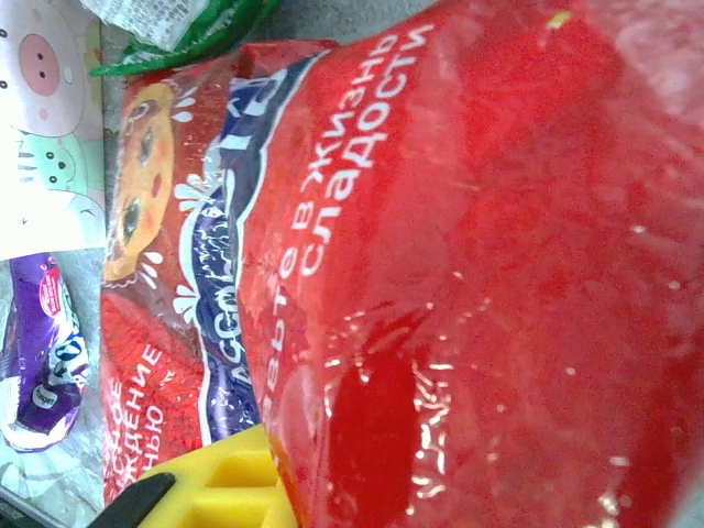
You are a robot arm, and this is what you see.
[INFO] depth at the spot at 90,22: 24.5 centimeters
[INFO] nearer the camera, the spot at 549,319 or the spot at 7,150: The spot at 549,319
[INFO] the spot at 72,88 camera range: 23.7 centimeters
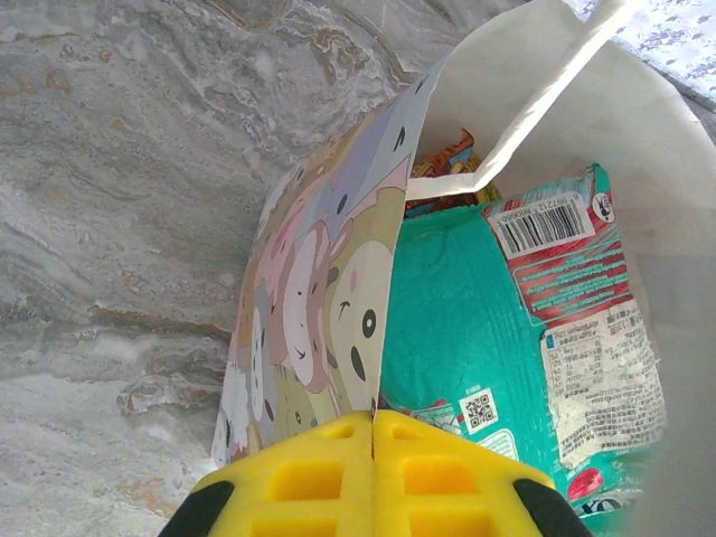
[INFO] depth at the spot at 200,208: 32.0 centimeters
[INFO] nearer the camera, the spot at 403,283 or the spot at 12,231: The spot at 403,283
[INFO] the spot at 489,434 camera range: 14.5 centimeters
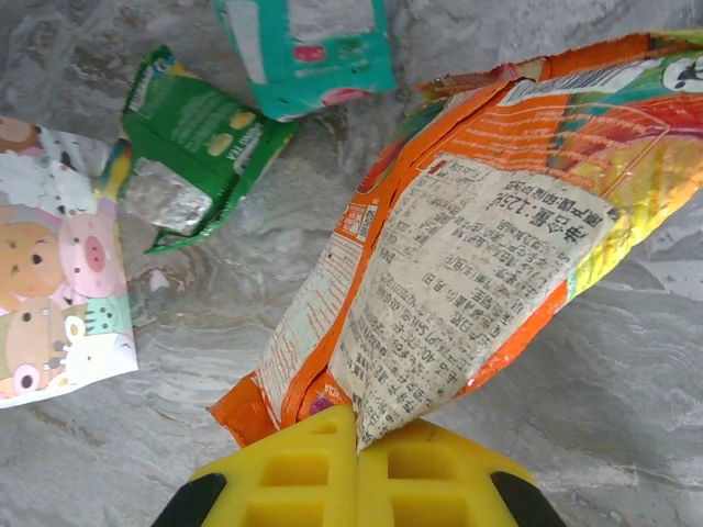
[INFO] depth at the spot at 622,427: 22.2 centimeters
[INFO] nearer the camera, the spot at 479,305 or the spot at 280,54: The spot at 479,305
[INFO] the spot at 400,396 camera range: 7.5 centimeters
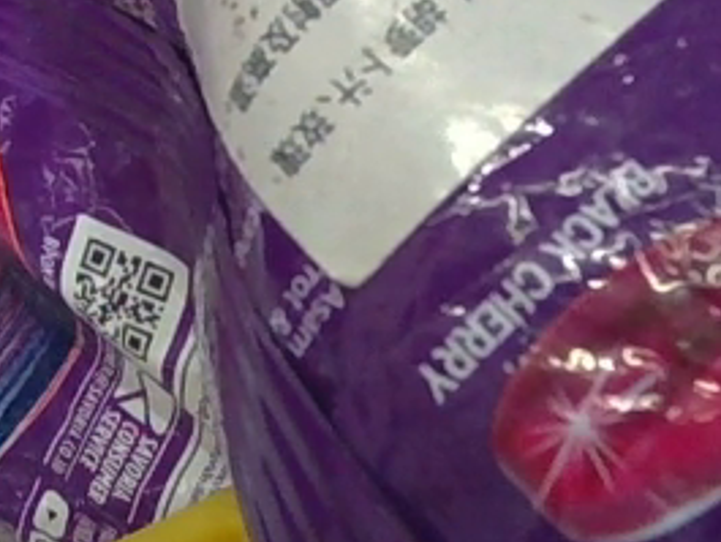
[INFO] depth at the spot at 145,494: 10.1 centimeters
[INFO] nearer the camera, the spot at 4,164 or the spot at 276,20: The spot at 276,20
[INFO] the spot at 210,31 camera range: 6.4 centimeters
